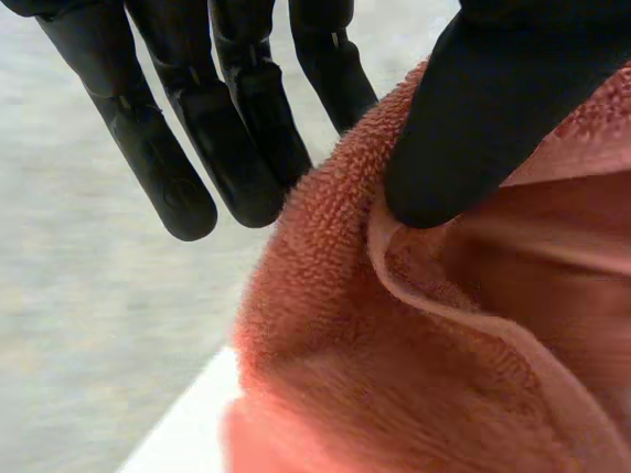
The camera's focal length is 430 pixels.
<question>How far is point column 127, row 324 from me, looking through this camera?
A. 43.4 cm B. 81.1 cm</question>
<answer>A. 43.4 cm</answer>
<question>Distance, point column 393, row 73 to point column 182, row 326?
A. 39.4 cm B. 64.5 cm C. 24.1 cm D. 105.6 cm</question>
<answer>A. 39.4 cm</answer>
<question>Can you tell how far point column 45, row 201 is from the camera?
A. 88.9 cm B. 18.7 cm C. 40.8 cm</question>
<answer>C. 40.8 cm</answer>
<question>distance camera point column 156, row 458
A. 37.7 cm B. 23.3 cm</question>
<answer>A. 37.7 cm</answer>
